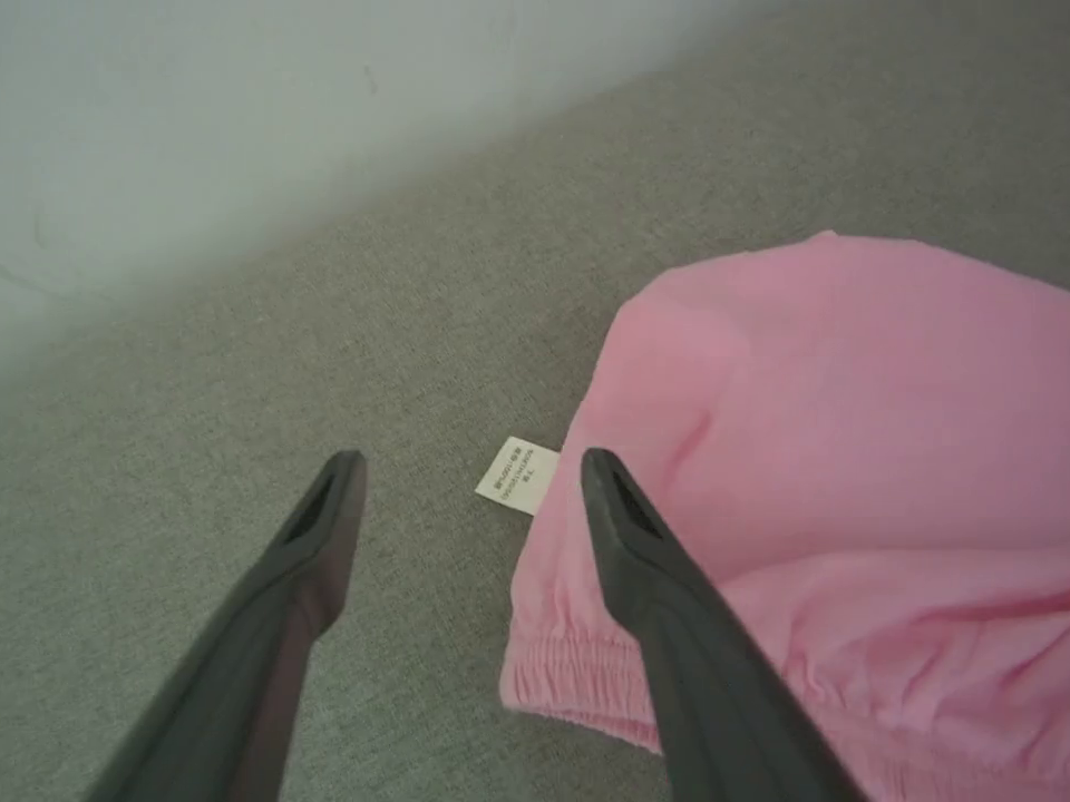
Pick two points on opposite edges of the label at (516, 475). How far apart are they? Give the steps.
Physical size ≈ 2.7 cm
Edges: (504, 506), (529, 443)
Apparent size = √((529 - 504)² + (506 - 443)²) = 68 px
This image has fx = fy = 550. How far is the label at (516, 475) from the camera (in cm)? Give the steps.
Distance from the camera = focal length · physical size / apparent size = 550 · 2.7 / 68 = 21.8 cm
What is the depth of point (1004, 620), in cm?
15.4
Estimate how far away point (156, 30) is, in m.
0.275
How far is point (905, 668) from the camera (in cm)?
15.0
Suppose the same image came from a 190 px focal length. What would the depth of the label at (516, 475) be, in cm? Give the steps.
Distance from the camera = focal length · physical size / apparent size = 190 · 2.7 / 68 = 7.5 cm
